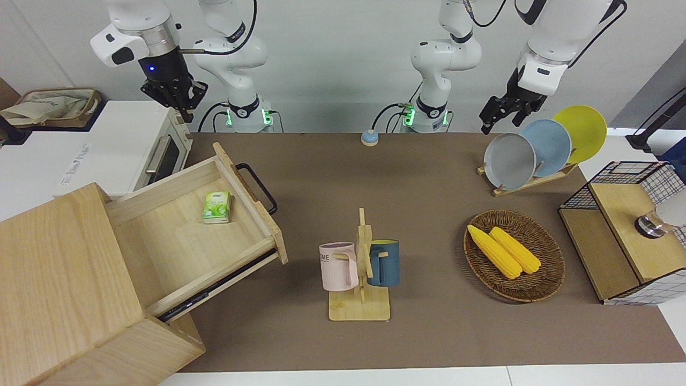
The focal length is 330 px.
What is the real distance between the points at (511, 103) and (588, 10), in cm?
21.0
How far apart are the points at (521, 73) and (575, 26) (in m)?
0.103
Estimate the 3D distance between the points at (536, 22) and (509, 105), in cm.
16.5
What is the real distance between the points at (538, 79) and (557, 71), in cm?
3.8
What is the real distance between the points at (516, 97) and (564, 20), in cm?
16.6
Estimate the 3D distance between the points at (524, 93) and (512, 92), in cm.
2.5
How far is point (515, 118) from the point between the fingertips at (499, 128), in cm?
4.7
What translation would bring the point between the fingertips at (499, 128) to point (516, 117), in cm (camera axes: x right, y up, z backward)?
4.0, 2.6, 0.5
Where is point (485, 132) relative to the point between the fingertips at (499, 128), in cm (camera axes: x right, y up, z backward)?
-4.5, -1.4, 2.4
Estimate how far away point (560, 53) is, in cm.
58.7
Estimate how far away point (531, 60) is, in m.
0.614
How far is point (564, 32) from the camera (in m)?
0.557
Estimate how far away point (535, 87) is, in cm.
60.4
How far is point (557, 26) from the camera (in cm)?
55.7
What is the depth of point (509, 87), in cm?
69.3
